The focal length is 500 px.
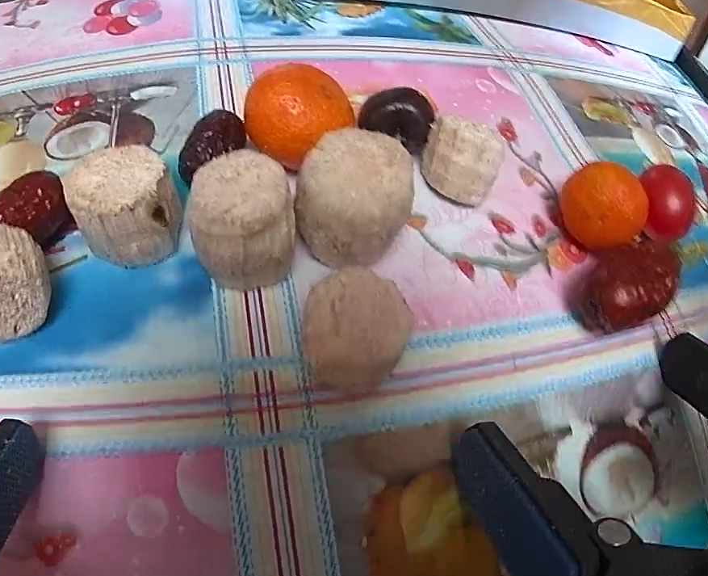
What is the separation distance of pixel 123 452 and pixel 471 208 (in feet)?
0.43

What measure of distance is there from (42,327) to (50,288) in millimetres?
13

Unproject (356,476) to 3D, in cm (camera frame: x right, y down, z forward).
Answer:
(0.2, 4.4, 11.2)

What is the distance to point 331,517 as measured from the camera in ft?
0.35

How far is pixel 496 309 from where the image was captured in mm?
145

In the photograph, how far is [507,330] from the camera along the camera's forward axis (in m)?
0.14

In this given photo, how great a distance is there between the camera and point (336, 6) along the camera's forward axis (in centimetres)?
22.8

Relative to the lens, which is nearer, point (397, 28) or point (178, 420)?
point (178, 420)

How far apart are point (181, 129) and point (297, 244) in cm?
6.4

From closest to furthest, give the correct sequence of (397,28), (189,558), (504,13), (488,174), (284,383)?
1. (189,558)
2. (284,383)
3. (488,174)
4. (397,28)
5. (504,13)

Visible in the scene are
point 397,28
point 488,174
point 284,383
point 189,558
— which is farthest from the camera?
point 397,28

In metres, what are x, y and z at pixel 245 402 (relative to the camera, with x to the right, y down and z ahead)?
(-0.026, 0.028, 0.117)

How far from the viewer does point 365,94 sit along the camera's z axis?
187 mm

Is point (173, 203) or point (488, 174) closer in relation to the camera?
point (173, 203)

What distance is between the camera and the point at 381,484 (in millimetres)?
112

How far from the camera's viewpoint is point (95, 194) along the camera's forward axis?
0.370ft

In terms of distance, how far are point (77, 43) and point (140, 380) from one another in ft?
0.56

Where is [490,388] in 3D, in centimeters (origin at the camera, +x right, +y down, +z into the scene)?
(3.8, 2.7, 13.1)

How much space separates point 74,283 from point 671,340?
0.621 feet

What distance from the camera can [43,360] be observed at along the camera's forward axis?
110 mm

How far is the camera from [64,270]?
4.91 inches

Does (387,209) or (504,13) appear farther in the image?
(504,13)

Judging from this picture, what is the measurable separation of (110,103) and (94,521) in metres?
0.15
